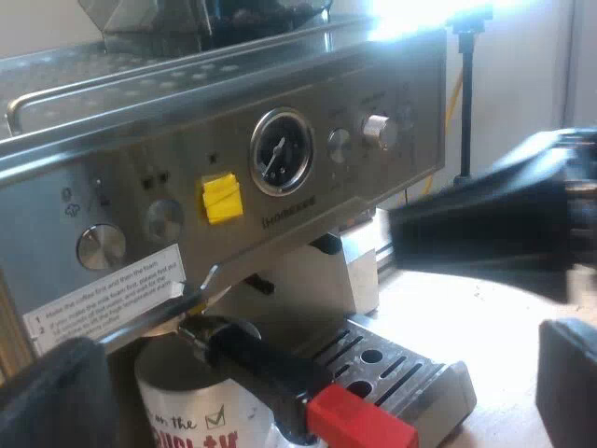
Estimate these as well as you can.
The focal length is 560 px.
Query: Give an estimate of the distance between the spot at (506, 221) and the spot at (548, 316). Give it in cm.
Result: 43.9 centimeters
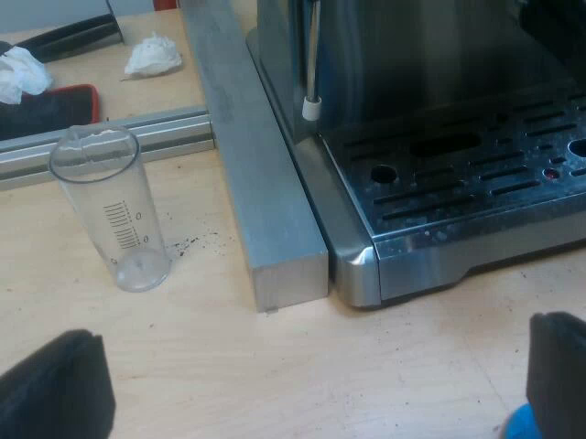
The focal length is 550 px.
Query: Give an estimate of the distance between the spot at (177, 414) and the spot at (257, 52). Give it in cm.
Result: 32.8 centimeters
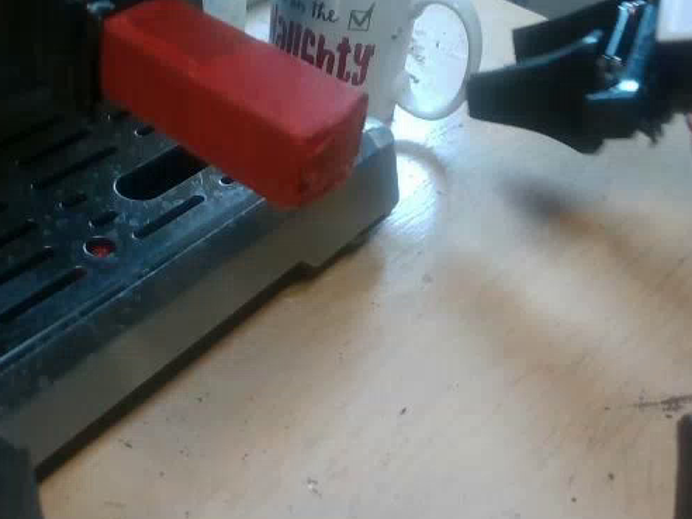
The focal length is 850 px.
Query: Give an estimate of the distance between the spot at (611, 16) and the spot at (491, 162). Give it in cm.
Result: 10.7 centimeters
